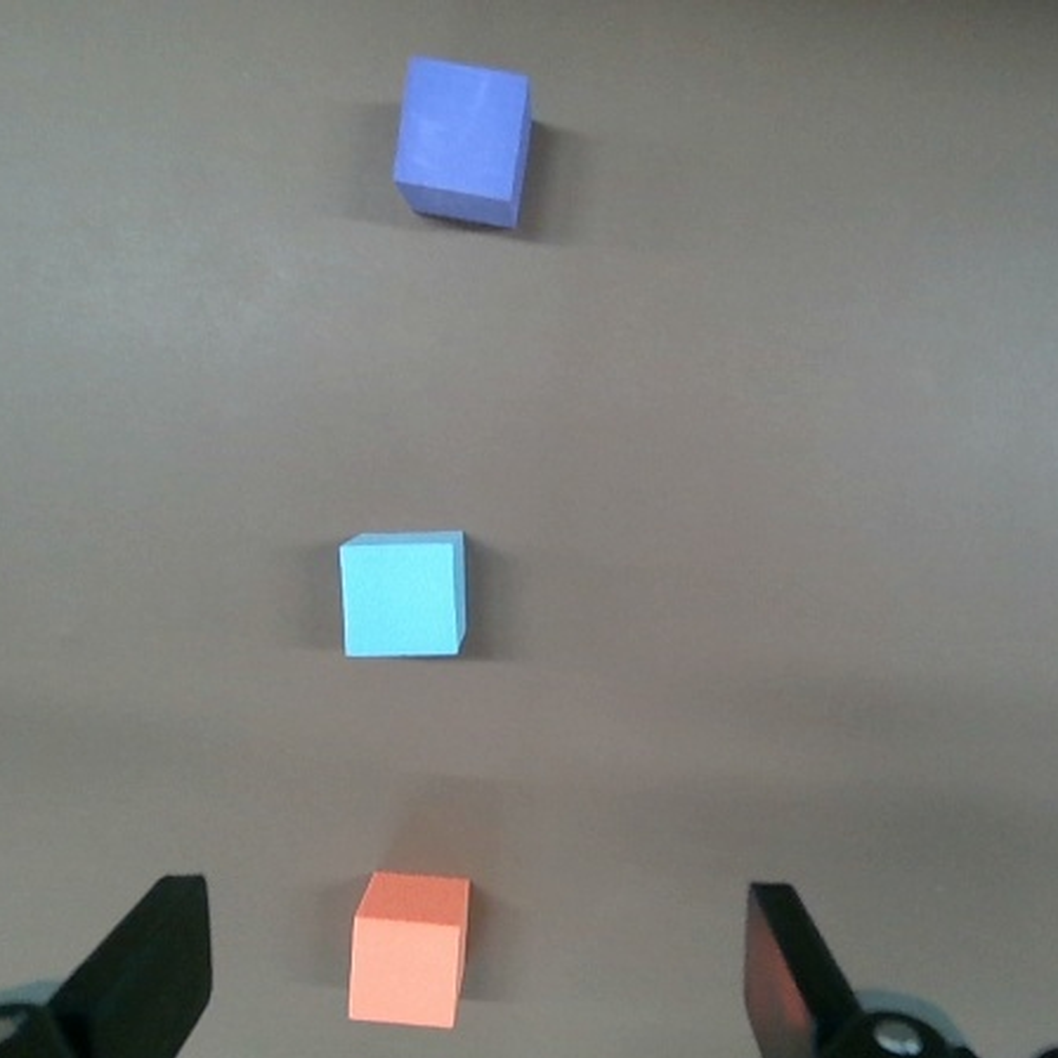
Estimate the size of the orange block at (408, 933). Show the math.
True size ≈ 8.1 cm
Edges: (401, 1023), (414, 875)
Size in pixels = √((414 - 401)² + (1023 - 875)²) = 149 px
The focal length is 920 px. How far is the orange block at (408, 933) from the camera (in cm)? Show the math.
Depth = focal length × true size / size in pixels = 920 × 8.1 / 149 = 50.0 cm
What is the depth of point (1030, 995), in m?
0.567
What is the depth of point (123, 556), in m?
0.532
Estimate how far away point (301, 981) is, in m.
0.567
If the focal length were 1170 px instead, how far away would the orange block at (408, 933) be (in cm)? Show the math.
Depth = focal length × true size / size in pixels = 1170 × 8.1 / 149 = 63.6 cm
